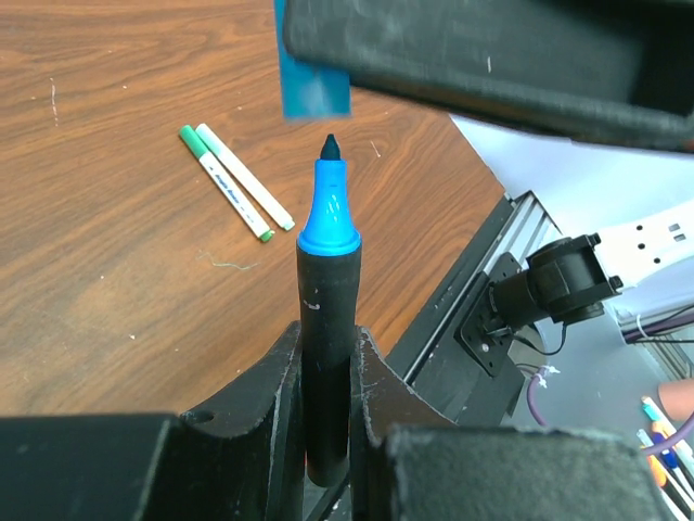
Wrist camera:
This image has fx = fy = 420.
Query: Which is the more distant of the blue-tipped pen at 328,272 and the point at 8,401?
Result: point at 8,401
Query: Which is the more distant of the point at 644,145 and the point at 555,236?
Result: point at 555,236
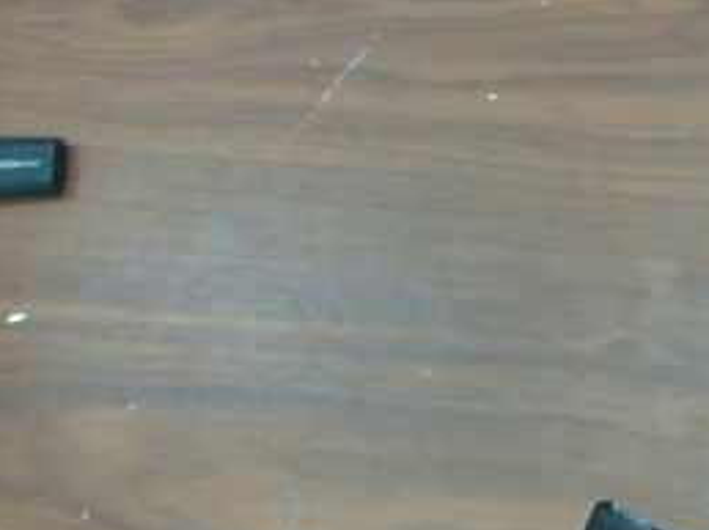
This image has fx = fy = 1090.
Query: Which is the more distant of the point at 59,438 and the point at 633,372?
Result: point at 59,438
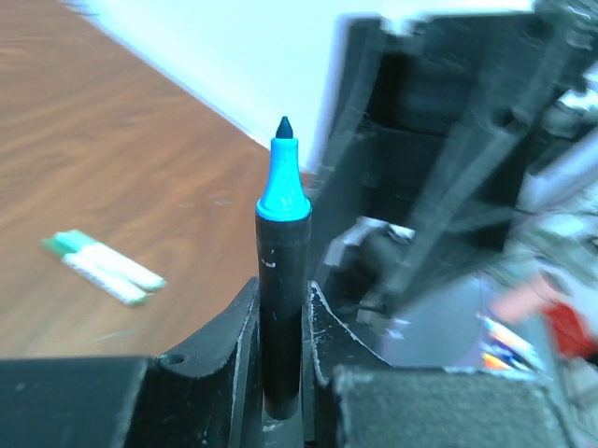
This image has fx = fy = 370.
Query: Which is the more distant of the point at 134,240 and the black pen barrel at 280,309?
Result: point at 134,240
